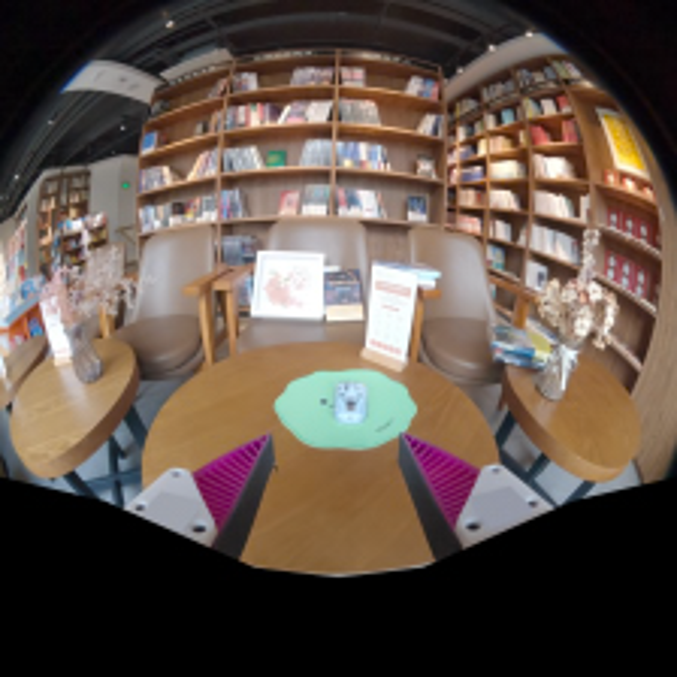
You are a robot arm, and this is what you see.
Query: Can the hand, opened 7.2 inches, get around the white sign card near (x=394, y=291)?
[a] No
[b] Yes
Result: b
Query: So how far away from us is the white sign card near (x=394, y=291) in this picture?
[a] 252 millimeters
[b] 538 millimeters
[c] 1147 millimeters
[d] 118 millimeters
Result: b
